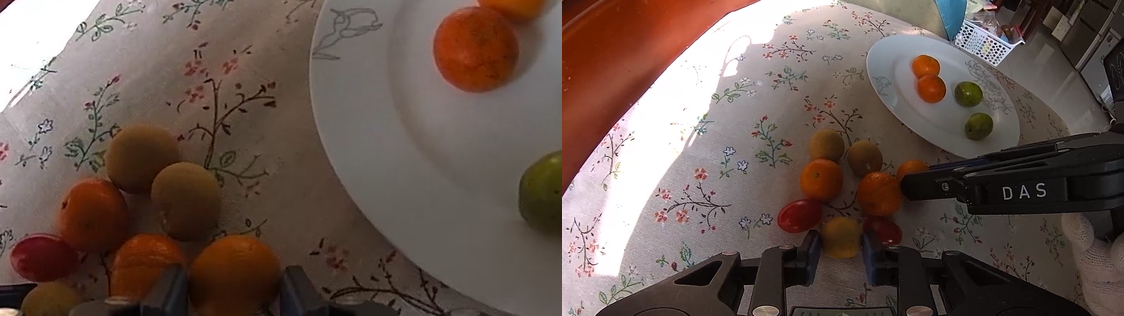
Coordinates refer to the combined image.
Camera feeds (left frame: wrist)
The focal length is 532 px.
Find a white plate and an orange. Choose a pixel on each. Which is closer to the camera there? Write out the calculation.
White plate: at (388, 172), depth ≈ 17.2 cm
Orange: at (233, 280), depth ≈ 14.1 cm
Depths: 14.1 < 17.2
Closer: orange
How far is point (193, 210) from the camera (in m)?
0.189
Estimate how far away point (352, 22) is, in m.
0.208
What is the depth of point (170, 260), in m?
0.158
